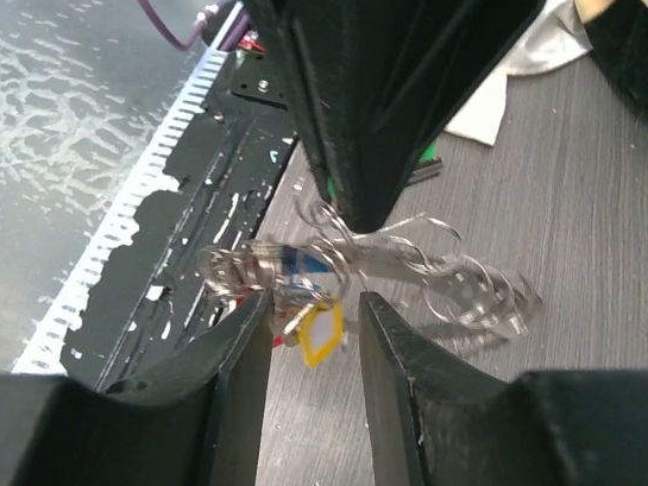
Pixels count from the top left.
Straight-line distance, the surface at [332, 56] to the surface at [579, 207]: 36.1cm.
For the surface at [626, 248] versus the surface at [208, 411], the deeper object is the surface at [626, 248].
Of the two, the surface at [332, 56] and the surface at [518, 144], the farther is the surface at [518, 144].
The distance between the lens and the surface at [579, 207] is 38.8cm.
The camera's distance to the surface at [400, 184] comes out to 13.8cm.
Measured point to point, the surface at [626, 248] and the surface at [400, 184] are 31.9cm apart.
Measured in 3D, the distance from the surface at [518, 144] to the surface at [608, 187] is 8.2cm.
